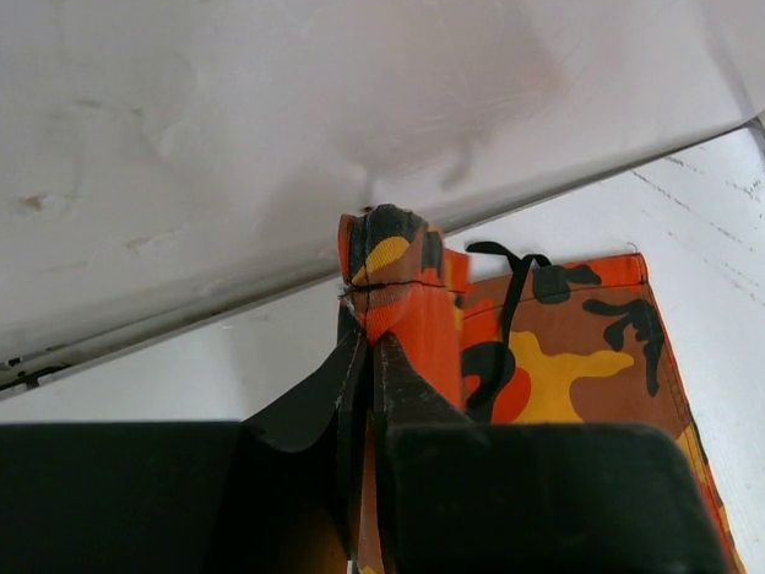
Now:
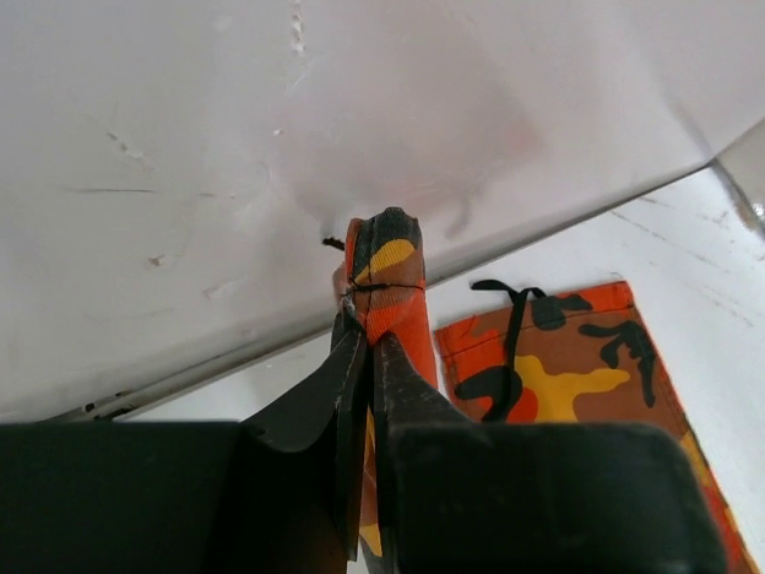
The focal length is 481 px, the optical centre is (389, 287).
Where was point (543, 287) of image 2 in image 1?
[548, 254]
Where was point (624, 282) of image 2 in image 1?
[639, 255]
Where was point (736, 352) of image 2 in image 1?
[750, 340]
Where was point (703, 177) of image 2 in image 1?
[738, 138]
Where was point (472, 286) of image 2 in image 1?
[468, 247]
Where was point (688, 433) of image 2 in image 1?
[690, 426]
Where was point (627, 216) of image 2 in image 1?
[649, 178]
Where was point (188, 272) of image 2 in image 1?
[94, 221]
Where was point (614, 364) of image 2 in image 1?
[618, 347]
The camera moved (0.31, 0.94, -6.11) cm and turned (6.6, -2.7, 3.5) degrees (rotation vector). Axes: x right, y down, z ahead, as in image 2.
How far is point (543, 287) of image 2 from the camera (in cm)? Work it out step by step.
Same point in image 1: (548, 254)
Lens distortion: small
Without the rotation = (548, 254) rotated by (-6.6, 2.7, -3.5) degrees = (572, 299)
Parallax in x = 572 - 543 = 29 px
Pixels from centre = 572 - 389 = 183 px
Depth = (focal length × move right - pixels from centre × move ahead) / parallax = (481 × 0.31 - 183 × (-6.11)) / 29 = (149.11 - (-1118.13)) / 29 = 1267.24 / 29 = 43.7 cm
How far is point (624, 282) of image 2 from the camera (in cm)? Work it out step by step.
Same point in image 1: (639, 255)
Lens distortion: small
Without the rotation = (639, 255) rotated by (-6.6, 2.7, -3.5) degrees = (667, 294)
Parallax in x = 667 - 624 = 43 px
Pixels from centre = 667 - 389 = 278 px
Depth = (focal length × move right - pixels from centre × move ahead) / parallax = (481 × 0.31 - 278 × (-6.11)) / 43 = (149.11 - (-1698.58)) / 43 = 1847.69 / 43 = 43.0 cm
